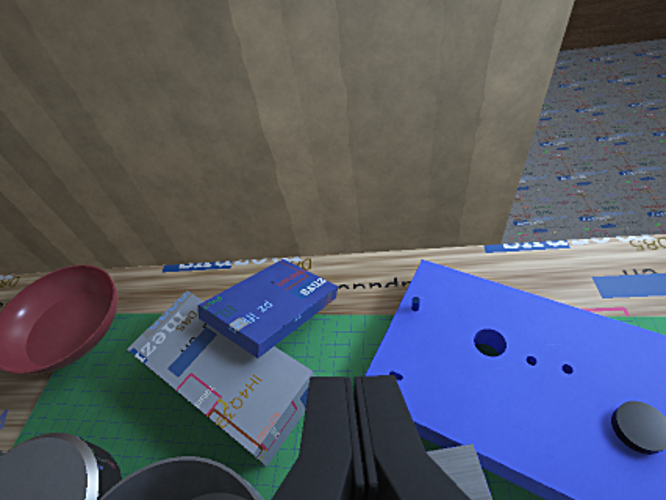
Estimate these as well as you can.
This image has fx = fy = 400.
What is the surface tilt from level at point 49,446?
2 degrees
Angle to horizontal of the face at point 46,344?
0 degrees
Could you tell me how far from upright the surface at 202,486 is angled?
13 degrees
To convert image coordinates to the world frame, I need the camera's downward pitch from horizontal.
49 degrees
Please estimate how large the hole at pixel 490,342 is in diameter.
2.0 centimetres
